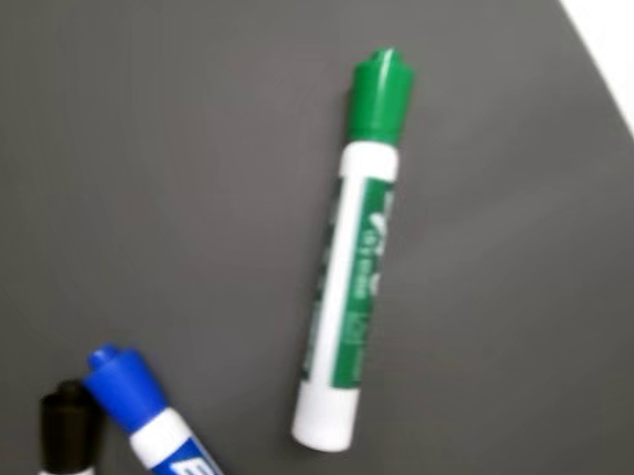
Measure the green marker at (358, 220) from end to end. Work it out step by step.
True size ≈ 13.2 cm
Endpoints: (318, 450), (388, 49)
Size in pixels = √((388 - 318)² + (450 - 49)²) = 407 px
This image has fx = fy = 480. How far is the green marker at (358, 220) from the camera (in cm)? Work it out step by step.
Depth = focal length · true size / size in pixels = 480 · 13.2 / 407 = 15.6 cm
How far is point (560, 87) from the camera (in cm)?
16.4
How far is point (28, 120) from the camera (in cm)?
17.9
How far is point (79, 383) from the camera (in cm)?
17.8
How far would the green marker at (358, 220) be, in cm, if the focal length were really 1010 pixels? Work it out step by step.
Depth = focal length · true size / size in pixels = 1010 · 13.2 / 407 = 32.8 cm
